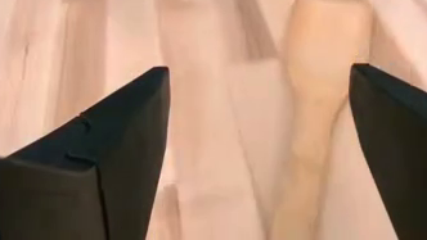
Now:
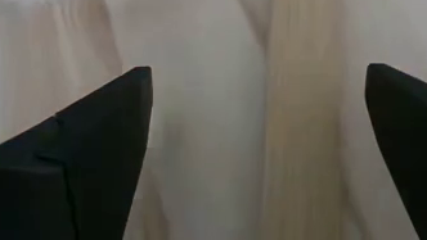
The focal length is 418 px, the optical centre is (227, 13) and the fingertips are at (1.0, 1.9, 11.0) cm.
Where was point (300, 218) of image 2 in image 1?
out of view
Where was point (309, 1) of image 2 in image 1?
[298, 217]
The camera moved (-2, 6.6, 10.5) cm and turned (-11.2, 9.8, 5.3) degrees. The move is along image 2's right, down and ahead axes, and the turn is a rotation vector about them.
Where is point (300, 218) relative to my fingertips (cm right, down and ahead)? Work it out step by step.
Match in image 1: out of view, so can't triangulate
Depth: about 10.2 cm
Right of the camera = (x - centre x) * depth / focal length = (300 - 227) * 10.2 / 418 = 1.8 cm
Down from the camera = (y - centre y) * depth / focal length = (218 - 13) * 10.2 / 418 = 5.0 cm
Offset = (right, down, depth) - fingertips = (1.8, 5.0, 10.2) - (1.0, 1.9, 11.0) = (0.8, 3.1, -0.8) cm
Between the fingers? no
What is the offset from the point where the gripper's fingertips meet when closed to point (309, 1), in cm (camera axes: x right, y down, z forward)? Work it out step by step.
Match in image 1: (298, 217)
Lens distortion: small
Corrected for the turn = (298, 217) rotated by (11.2, -9.8, -5.3) degrees = (237, 118)
Parallax in y = 118 - 1 = 117 px
Pixels from centre = 118 - 13 = 105 px
Depth = (focal length * move down - pixels from centre * move ahead) / parallax = (418 * 6.6 - 105 * 10.5) / 117 = (2758.8 - 1102.5) / 117 = 1656.3 / 117 = 14.2 cm
Right of the camera = (x - centre x) * depth / focal length = (309 - 227) * 14.2 / 418 = 2.8 cm
Down from the camera = (y - centre y) * depth / focal length = (1 - 13) * 14.2 / 418 = -0.4 cm
Offset = (right, down, depth) - fingertips = (2.8, -0.4, 14.2) - (1.0, 1.9, 11.0) = (1.8, -2.3, 3.2) cm
Between the fingers? no
